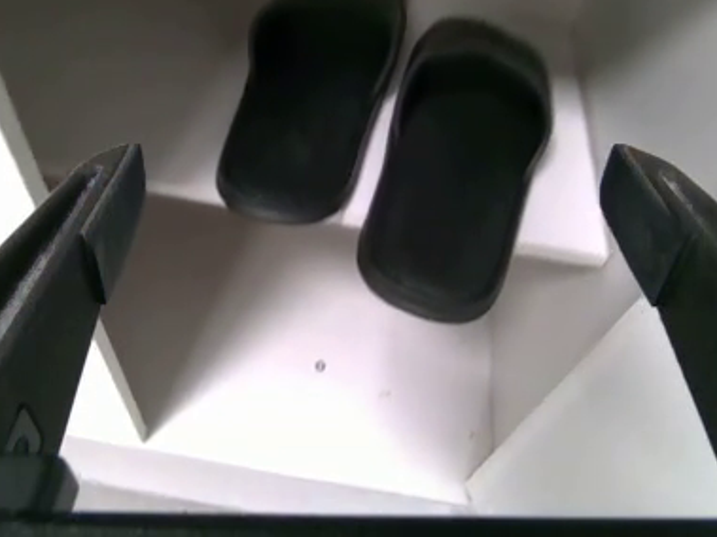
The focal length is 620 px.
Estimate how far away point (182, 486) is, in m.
0.410
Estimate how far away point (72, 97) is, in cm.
36.6
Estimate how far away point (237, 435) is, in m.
0.435
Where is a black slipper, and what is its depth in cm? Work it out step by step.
Position in the image: (472, 129)
Endpoints: (389, 150), (526, 193)
Apparent size = √((526 - 389)² + (193 - 150)²) = 144 px
Physical size ≈ 7.5 cm
Distance from the camera = focal length · physical size / apparent size = 620 · 7.5 / 144 = 32.3 cm
